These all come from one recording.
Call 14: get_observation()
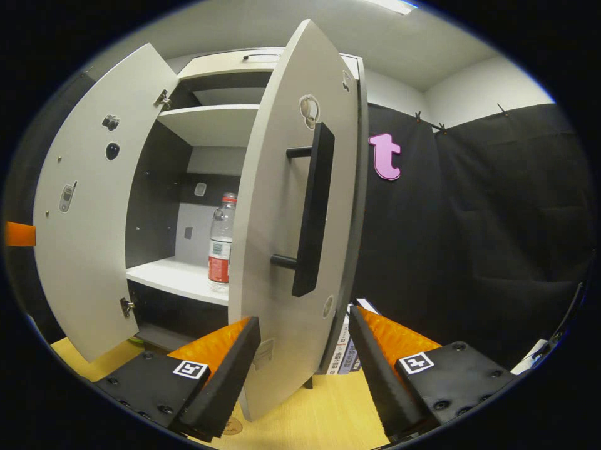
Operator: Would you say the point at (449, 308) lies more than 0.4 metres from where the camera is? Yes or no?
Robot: Yes
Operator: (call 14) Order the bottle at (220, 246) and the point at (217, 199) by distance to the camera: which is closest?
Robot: The bottle at (220, 246)
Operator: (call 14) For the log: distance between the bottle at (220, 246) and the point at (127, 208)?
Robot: ~0.256 metres
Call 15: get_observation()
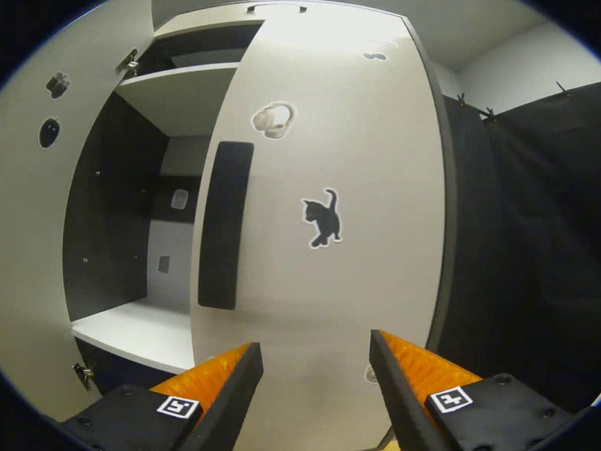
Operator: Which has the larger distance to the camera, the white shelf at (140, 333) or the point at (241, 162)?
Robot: The white shelf at (140, 333)
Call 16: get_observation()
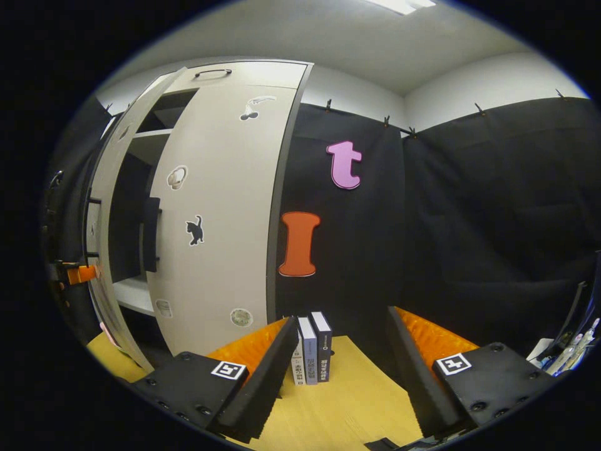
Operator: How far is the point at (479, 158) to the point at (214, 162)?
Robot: ~1.048 metres
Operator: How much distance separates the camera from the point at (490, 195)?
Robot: ~0.554 metres
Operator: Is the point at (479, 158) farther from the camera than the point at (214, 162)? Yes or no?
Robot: Yes
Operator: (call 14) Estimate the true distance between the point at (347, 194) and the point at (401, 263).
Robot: ~0.721 metres
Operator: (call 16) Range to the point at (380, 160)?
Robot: ~0.949 metres
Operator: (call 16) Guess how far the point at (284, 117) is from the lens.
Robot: ~0.364 metres
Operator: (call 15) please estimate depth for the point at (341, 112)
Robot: ~0.231 metres
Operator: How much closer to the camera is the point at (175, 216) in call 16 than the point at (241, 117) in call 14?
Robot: 0.087 metres
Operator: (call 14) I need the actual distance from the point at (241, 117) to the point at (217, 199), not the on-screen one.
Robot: ~0.331 metres
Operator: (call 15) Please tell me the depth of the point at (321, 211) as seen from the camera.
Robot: ~0.219 metres
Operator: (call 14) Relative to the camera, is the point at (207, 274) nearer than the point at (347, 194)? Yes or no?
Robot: No
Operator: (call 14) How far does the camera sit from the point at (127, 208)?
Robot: ~0.321 metres
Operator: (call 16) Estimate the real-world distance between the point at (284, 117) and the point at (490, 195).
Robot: ~0.874 metres
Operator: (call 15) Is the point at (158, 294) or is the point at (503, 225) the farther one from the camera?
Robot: The point at (503, 225)
